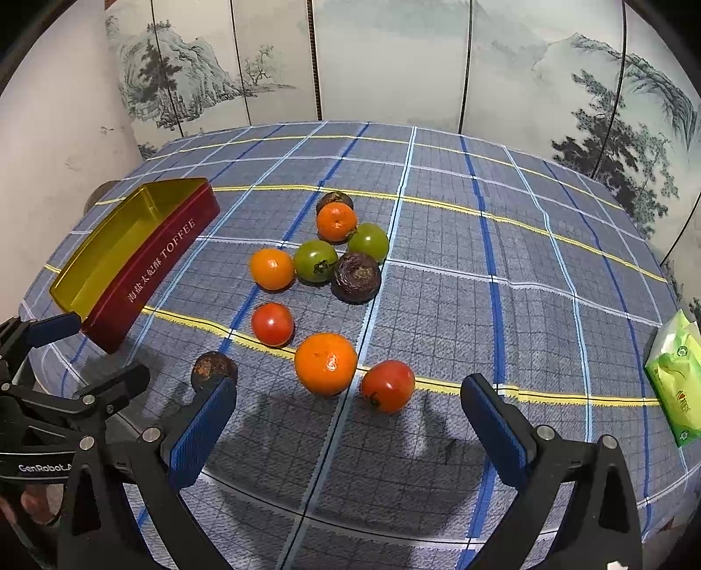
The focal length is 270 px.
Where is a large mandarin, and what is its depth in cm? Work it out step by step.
Position in the image: (325, 363)
Endpoints: (318, 394), (332, 332)
Apparent size = √((332 - 318)² + (394 - 332)²) = 64 px
True size ≈ 3.9 cm
Depth = focal length × true size / apparent size = 270 × 3.9 / 64 = 16.5 cm
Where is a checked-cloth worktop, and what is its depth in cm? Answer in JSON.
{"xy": [504, 272], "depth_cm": 22.9}
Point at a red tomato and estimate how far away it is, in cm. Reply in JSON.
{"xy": [388, 386], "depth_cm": 14.6}
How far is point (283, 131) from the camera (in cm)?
51.0
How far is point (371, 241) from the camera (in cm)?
21.9
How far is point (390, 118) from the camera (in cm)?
76.3
